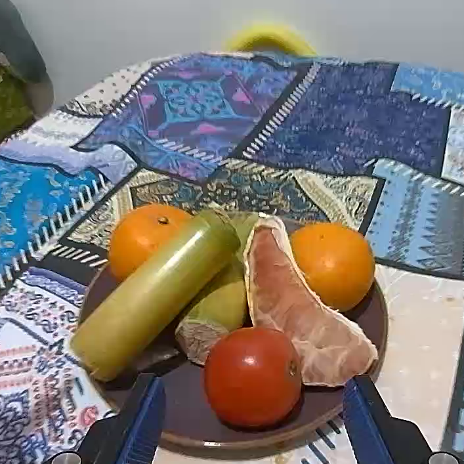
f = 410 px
Question: Suppose the pomelo wedge gets towed away from the tomato @ x=254, y=383. Which side of the pomelo wedge is at the back, right or left?
Options: left | right
Answer: left

Question: Would a person facing the camera see the pomelo wedge to the right of the tomato @ x=254, y=383?
Options: no | yes
Answer: no

